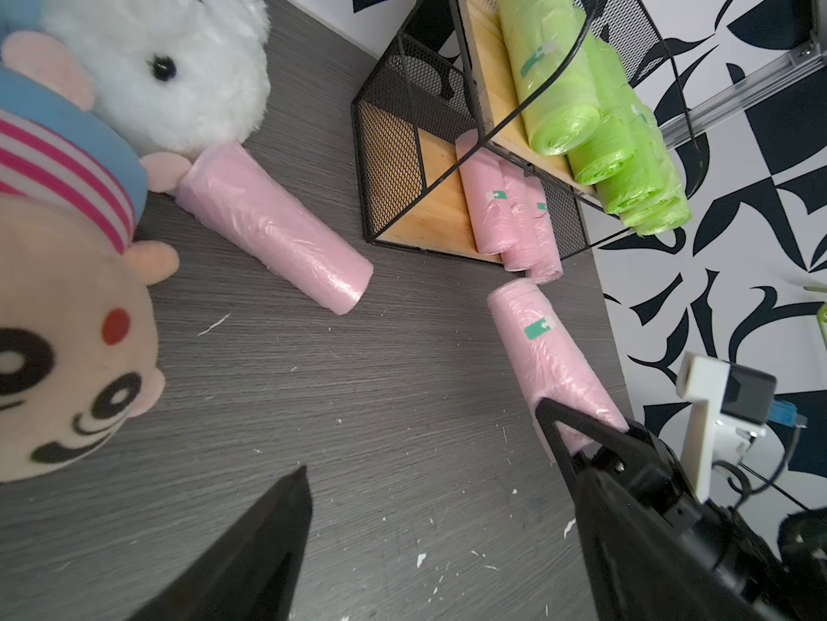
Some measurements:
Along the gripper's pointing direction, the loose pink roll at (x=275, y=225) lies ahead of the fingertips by 17.7 centimetres.
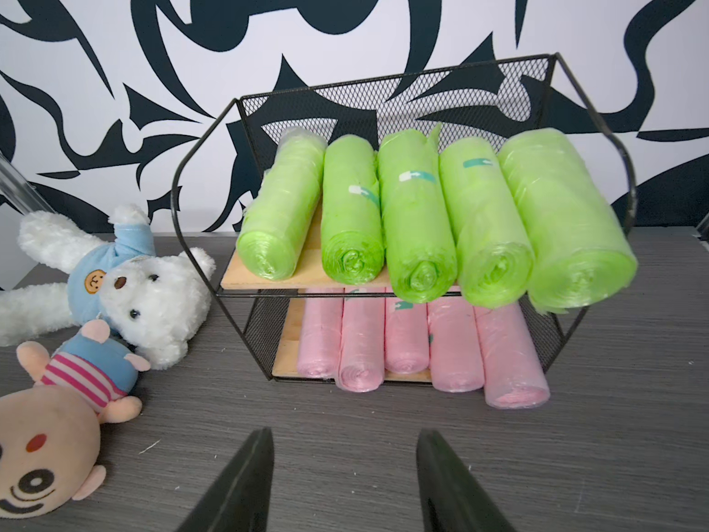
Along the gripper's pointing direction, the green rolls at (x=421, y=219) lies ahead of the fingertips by 12.3 centimetres.
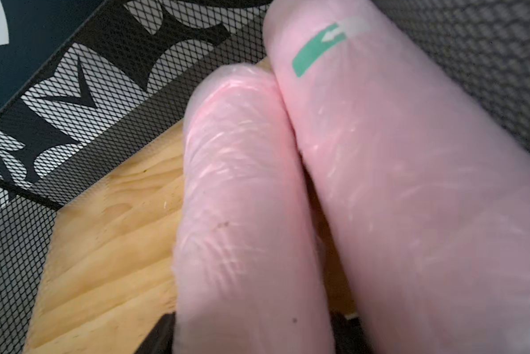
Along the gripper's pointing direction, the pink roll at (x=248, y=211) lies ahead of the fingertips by 0.7 centimetres.
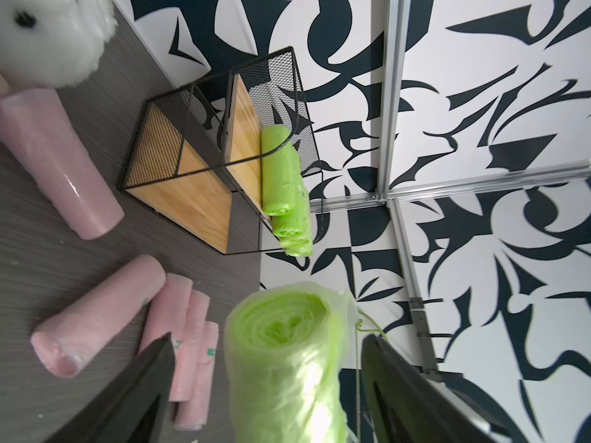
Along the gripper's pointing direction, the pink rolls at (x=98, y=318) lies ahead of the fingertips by 11.4 centimetres.
